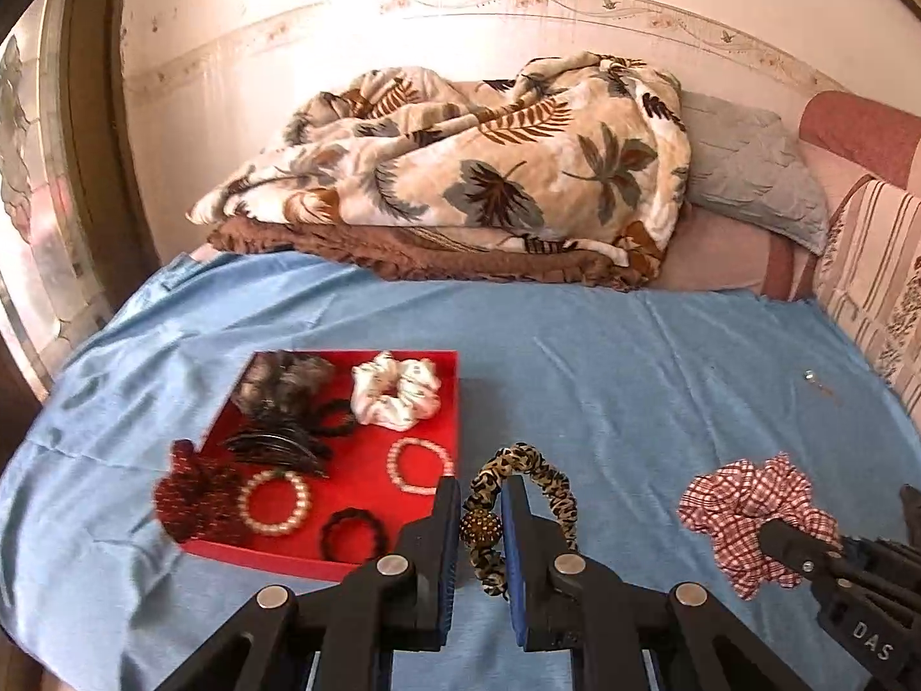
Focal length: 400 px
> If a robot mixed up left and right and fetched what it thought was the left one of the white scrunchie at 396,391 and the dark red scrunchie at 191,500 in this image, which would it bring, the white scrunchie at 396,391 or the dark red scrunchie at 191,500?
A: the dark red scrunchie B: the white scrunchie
B
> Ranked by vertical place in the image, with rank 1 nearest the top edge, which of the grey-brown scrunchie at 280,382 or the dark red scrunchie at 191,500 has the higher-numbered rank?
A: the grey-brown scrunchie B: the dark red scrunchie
B
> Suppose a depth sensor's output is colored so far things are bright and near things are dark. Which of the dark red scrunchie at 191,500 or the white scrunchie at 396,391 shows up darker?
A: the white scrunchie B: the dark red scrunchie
B
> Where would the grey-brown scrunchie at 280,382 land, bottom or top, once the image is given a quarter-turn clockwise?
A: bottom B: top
B
